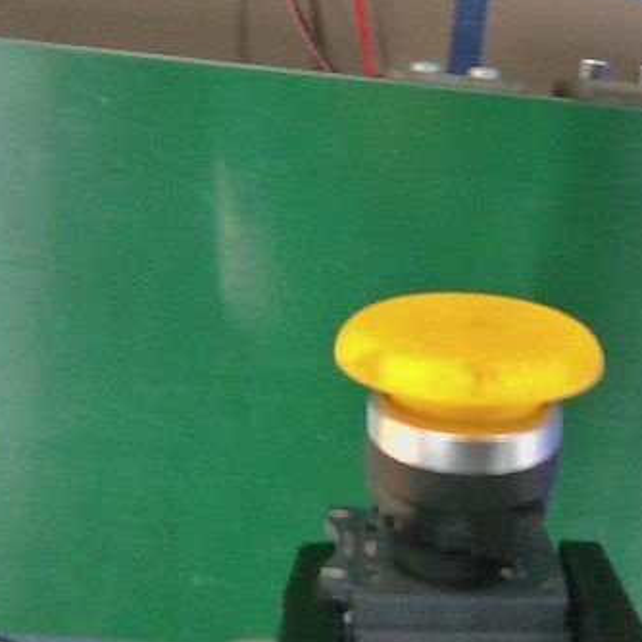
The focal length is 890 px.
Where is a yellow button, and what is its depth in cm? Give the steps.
Location: (479, 360)
Endpoints: (337, 362), (602, 362)
Apparent span = 602 - 337 = 265 px
Actual span ≈ 4.3 cm
Depth = focal length * actual span / apparent span = 890 * 4.3 / 265 = 14.4 cm
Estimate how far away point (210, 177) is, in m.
0.21
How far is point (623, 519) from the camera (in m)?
0.23
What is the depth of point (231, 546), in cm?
22.5
